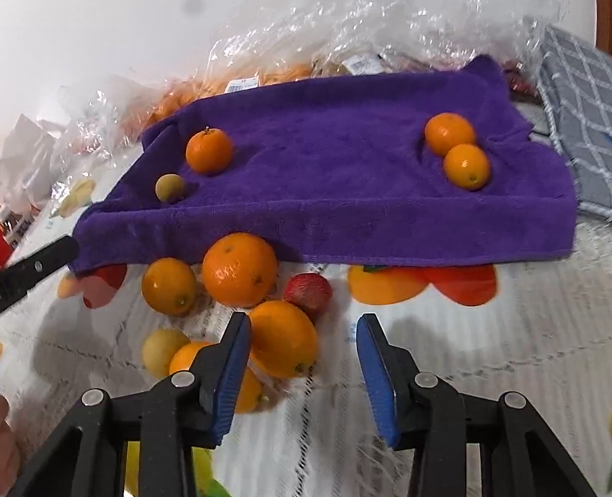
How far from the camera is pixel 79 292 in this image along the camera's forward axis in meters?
0.199

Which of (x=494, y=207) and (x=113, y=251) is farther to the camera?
(x=113, y=251)

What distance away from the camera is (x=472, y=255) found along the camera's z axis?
0.146 metres

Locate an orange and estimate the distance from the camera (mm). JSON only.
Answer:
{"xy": [284, 338], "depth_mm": 123}

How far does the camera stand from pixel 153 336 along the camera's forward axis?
0.449ft

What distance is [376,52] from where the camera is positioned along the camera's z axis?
0.300m

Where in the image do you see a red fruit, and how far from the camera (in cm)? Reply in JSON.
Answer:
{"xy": [308, 294], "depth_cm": 14.4}

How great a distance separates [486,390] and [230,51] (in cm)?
46.6

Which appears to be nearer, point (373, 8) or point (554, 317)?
point (554, 317)

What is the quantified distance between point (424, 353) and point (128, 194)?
242 millimetres

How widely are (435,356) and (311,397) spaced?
60 mm

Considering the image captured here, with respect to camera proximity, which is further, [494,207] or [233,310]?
[233,310]

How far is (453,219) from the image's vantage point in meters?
0.141

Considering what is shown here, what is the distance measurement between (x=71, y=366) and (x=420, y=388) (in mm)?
213

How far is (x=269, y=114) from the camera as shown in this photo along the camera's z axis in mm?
315

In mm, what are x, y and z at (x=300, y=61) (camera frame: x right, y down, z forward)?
(-6, -245, 351)

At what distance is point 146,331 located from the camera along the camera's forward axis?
0.546 ft

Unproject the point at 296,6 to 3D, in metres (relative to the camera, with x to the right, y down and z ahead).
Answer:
(-0.012, -0.332, 0.327)

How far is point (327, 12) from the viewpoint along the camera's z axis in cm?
32.2
